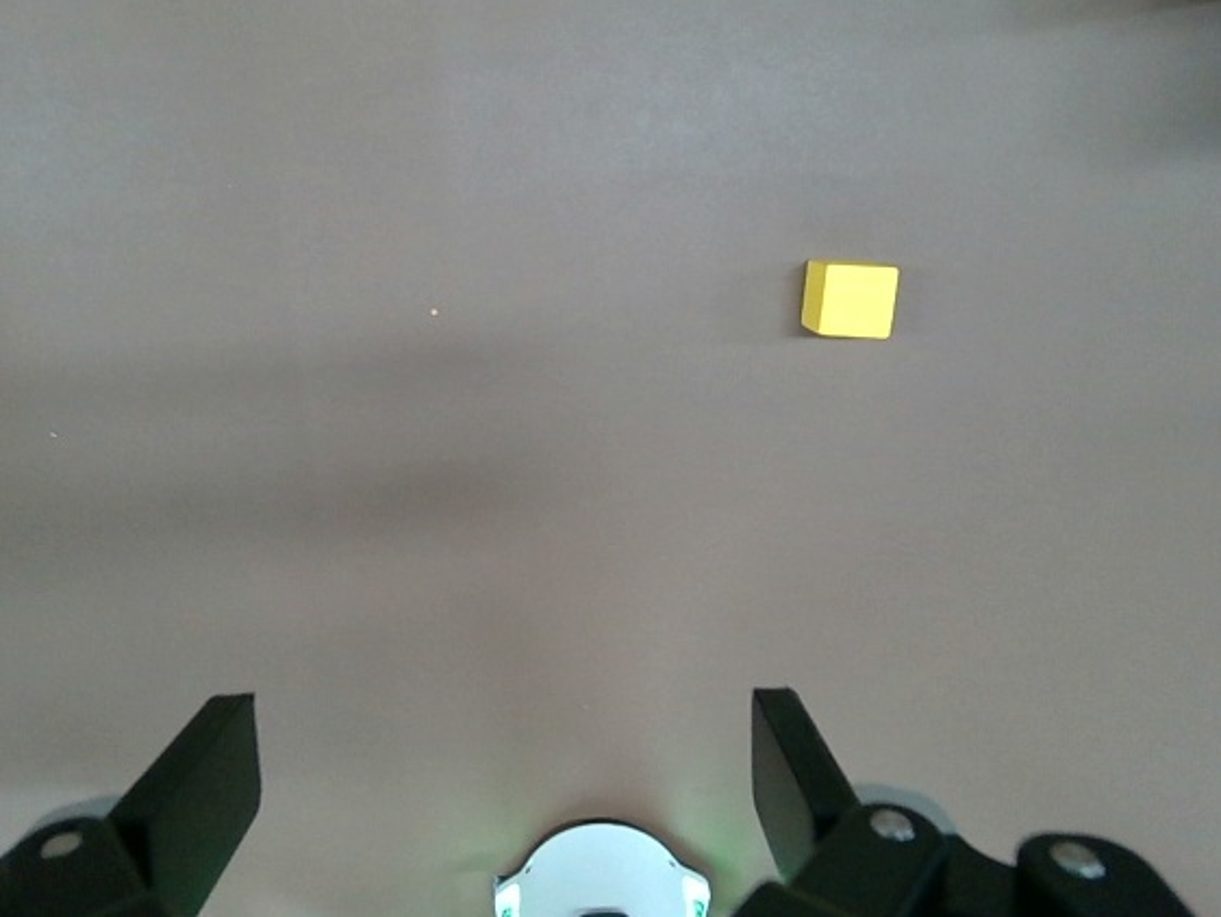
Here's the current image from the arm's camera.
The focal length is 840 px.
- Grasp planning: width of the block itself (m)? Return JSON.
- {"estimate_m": 0.059}
